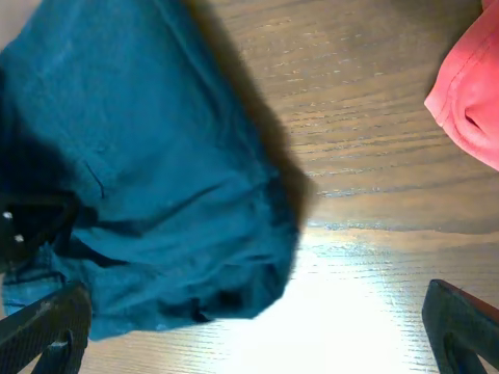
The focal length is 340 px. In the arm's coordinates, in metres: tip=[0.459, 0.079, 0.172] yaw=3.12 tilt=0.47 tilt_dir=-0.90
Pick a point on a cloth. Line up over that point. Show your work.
Cloth: at (104, 118)
Going straight down, the gripper lands at: (326, 215)
Gap right in the image ~ -0.200 m
Gap up in the image ~ 0.080 m
Image right, in the arm's axes = (cos(yaw), sin(yaw)) = (cos(3.12), sin(3.12)) = (-1.000, 0.022)
Image up, in the arm's axes = (-sin(yaw), cos(yaw)) = (-0.022, -1.000)
Move = gap right * image right + gap up * image up = -0.200 * (-1.000, 0.022) + 0.080 * (-0.022, -1.000) = (0.198, -0.084) m
Goal = tip + move = (0.459, 0.079) + (0.198, -0.084) = (0.657, -0.005) m
Length of the move = sqrt(0.198**2 + (-0.084)**2) = 0.215 m
Lined up to begin with (within 0.02 m)? 0.215 >= 0.02, so no
